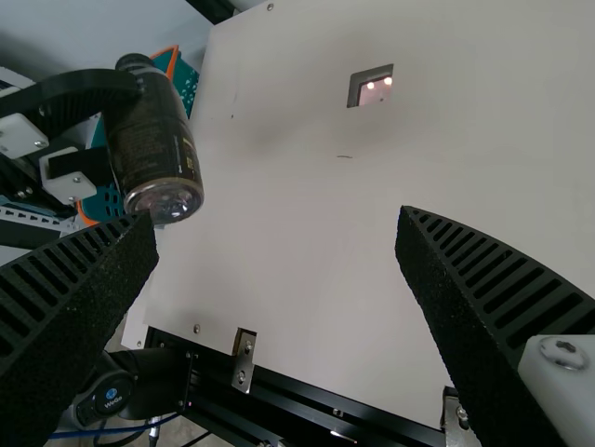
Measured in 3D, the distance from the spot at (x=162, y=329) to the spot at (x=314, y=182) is fifteen inches.
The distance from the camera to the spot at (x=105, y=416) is eighteen inches.
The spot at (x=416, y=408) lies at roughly fourteen inches from the camera.
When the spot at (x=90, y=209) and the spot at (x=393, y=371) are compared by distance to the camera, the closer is the spot at (x=393, y=371).
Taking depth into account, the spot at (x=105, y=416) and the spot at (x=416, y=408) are fifteen inches apart.
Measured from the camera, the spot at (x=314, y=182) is twenty inches away.
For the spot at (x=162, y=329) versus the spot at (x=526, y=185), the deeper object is the spot at (x=162, y=329).
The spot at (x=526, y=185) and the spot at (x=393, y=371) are nine inches apart.
